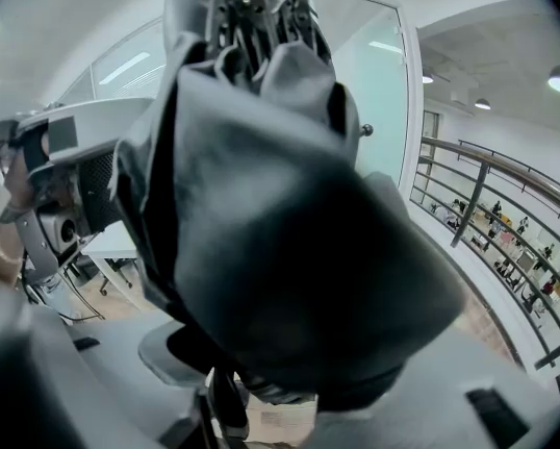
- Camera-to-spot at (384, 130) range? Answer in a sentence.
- In this image, the depth of the spot at (384, 130) is roughly 1.47 m.
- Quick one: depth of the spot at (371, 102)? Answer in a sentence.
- The spot at (371, 102) appears at a camera distance of 1.49 m.
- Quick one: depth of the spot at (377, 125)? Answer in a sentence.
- Relative to the camera, the spot at (377, 125) sits at a depth of 1.54 m.
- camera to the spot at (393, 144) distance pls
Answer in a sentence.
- The spot at (393, 144) lies at roughly 1.41 m from the camera.
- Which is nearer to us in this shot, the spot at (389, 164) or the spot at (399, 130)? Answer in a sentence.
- Comparing the spot at (389, 164) and the spot at (399, 130), the smaller distance from the camera belongs to the spot at (399, 130).
